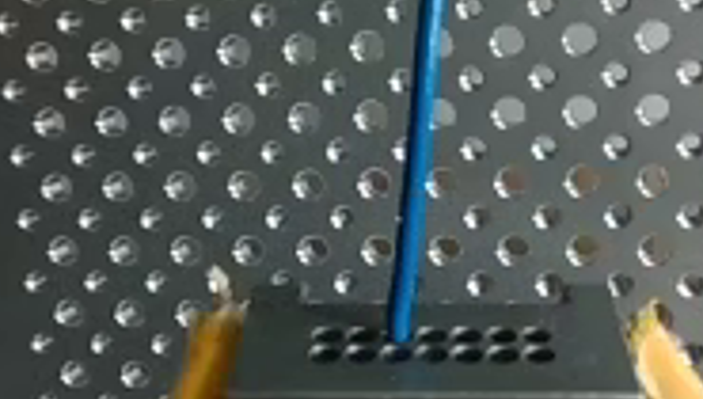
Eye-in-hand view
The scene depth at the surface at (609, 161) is 317 mm.
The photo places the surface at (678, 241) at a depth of 317 mm.
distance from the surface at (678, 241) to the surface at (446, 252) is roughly 66 mm
